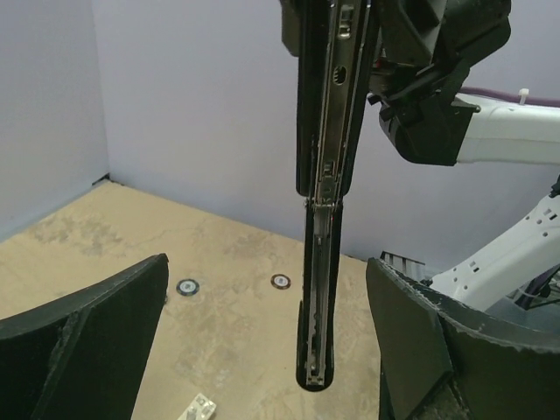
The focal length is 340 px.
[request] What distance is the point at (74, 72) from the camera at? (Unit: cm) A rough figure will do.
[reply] Around 71 centimeters
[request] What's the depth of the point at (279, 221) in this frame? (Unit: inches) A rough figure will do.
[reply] Around 33 inches
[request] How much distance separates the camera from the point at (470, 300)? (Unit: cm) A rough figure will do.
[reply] Around 44 centimeters
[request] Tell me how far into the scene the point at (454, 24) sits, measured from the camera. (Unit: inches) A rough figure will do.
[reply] Around 11 inches
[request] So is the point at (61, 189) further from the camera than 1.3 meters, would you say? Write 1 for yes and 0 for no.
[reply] 0
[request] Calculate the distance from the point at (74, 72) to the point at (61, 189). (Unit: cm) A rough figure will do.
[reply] Around 26 centimeters
